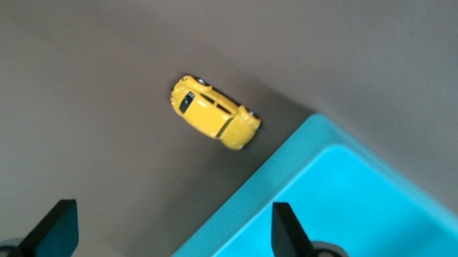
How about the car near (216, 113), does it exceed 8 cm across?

No.

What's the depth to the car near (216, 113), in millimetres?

Its depth is about 364 mm.

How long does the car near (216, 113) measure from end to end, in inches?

4.2 in or so.

